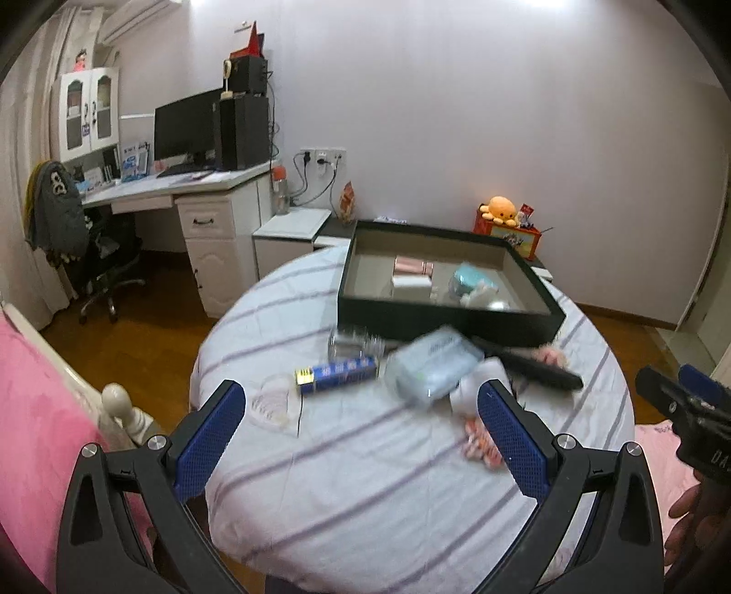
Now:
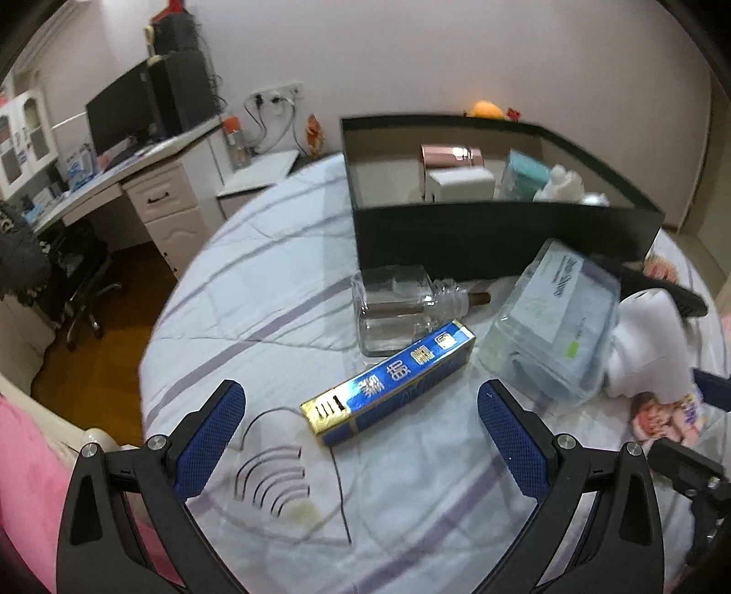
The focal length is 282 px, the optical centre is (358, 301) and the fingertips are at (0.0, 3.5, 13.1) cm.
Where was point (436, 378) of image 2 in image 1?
[356, 377]
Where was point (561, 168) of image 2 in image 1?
[484, 281]
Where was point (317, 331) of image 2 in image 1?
[309, 348]
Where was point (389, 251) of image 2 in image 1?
[355, 318]
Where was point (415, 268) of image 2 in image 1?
[363, 327]
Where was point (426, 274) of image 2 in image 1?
[367, 331]
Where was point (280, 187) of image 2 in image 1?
[308, 259]
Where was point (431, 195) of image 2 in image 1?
[391, 290]
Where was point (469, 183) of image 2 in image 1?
[414, 287]
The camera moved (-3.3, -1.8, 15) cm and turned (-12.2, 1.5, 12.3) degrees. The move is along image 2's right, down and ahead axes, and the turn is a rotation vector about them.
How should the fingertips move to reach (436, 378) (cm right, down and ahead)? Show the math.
In image 1: (356, 377)
Lens distortion: small
Corrected for the turn = (356, 377) rotated by (12.2, -1.5, -12.3) degrees = (358, 315)
Disparity in x = 358 − 436 = -78 px
Pixels from centre = 358 − 358 = 0 px
Depth = (focal length × move right − pixels from centre × move ahead) / disparity = (282 × (-3.3) − 0 × 15) / (-78) = (-930.6 − 0) / (-78) = -930.6 / (-78) = 11.9 cm
Right of the camera ≈ 3.4 cm
Down from the camera ≈ 3.4 cm
Offset = (right, down, depth) − fingertips = (3.4, 3.4, 11.9) − (0.0, 3.5, 13.1) = (3.4, -0.1, -1.2) cm
Is that point where the fingertips would close? maybe
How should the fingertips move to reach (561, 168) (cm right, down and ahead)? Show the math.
In image 1: (484, 281)
Lens distortion: too large to triangulate
Depth ≈ 16.8 cm
Right of the camera ≈ 16.7 cm
Down from the camera ≈ -11.0 cm
Offset = (right, down, depth) − fingertips = (16.7, -11.0, 16.8) − (0.0, 3.5, 13.1) = (16.7, -14.5, 3.7) cm
Is that point where the fingertips would close? no
